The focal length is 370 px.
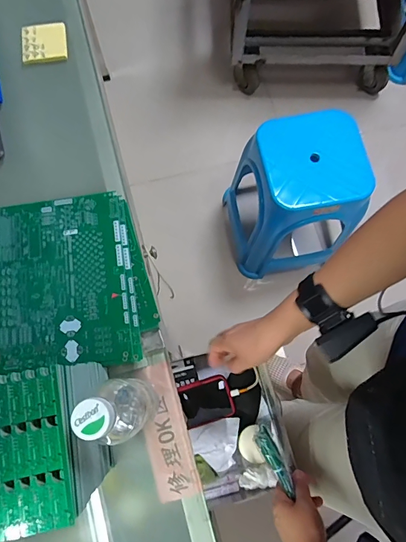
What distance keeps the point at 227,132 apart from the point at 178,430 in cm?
128.7

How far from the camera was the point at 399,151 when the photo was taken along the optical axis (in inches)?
64.69

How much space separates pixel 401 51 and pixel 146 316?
1369 millimetres

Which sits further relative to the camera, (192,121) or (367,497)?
(192,121)

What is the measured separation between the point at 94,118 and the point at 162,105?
987 millimetres

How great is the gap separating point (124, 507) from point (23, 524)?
0.931ft

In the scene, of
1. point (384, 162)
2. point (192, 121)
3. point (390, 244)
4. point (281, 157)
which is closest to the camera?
point (390, 244)

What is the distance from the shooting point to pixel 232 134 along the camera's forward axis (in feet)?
5.00

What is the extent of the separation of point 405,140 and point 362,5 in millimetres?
547

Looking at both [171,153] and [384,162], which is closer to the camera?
[171,153]

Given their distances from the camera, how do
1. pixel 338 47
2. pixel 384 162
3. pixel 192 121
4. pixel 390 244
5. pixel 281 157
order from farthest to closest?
pixel 384 162, pixel 192 121, pixel 338 47, pixel 281 157, pixel 390 244

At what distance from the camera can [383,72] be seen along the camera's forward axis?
1446 mm

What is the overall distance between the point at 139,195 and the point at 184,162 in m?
0.23

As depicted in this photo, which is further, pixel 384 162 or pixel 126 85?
pixel 384 162

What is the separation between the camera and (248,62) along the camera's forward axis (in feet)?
4.45

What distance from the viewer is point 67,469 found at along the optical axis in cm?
30.0

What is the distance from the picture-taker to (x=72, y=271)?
531 mm

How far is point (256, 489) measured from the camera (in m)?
0.56

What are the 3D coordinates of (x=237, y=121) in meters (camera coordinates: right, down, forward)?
(0.140, -0.604, 1.520)

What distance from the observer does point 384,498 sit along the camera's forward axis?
0.37 metres

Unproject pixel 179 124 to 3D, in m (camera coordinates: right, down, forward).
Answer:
(-0.095, -0.587, 1.509)

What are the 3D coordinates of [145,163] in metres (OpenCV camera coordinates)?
(-0.222, -0.413, 1.442)

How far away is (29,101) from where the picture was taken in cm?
67.8
